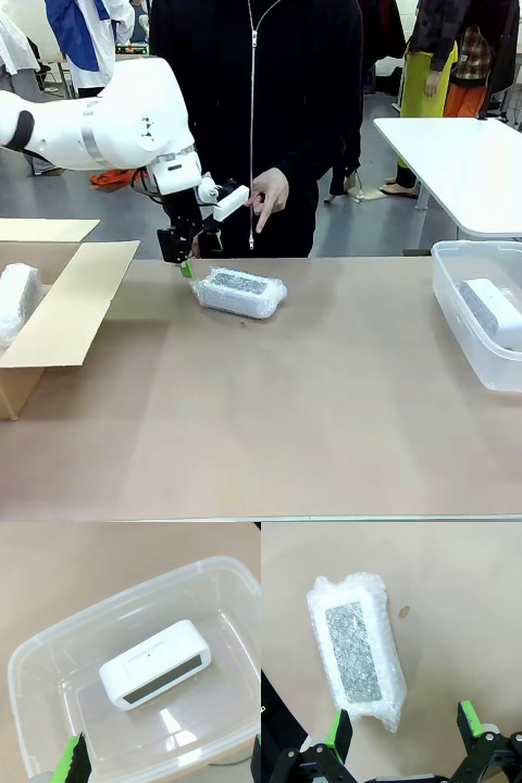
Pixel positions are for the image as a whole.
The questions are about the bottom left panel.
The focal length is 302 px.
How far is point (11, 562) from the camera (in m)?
0.583
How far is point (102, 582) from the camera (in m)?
0.501
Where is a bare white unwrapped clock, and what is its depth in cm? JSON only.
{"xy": [154, 664], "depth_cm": 35.2}
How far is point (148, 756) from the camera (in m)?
0.387
